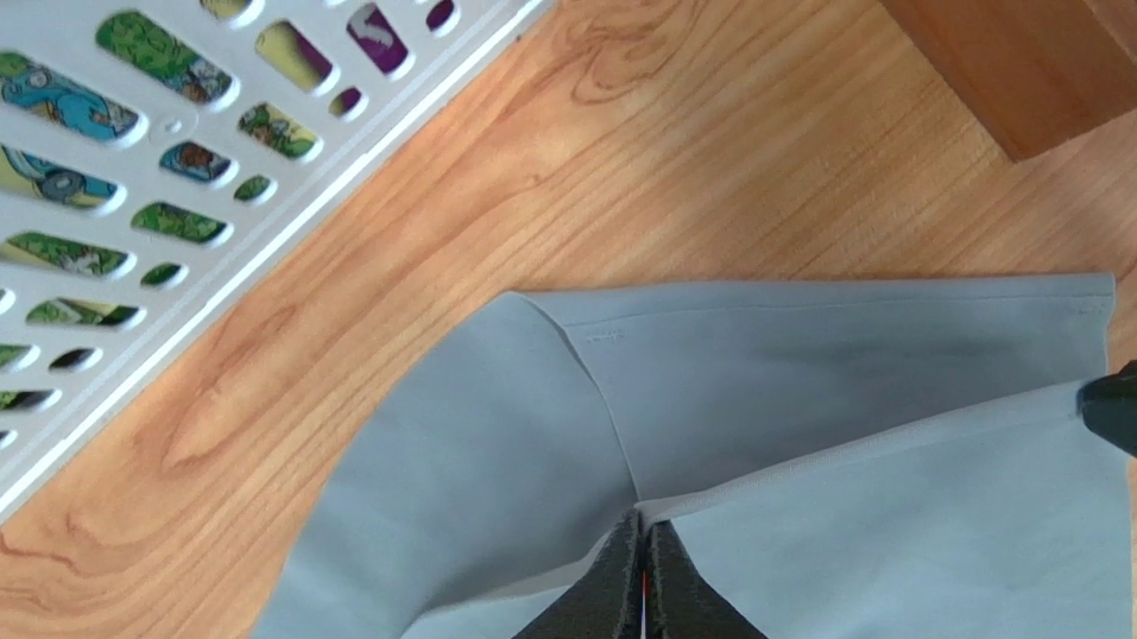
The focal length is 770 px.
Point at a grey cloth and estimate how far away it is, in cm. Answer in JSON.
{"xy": [831, 419], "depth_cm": 17.9}
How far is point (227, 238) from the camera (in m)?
0.15
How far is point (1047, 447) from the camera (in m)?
0.18
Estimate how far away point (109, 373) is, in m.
0.16
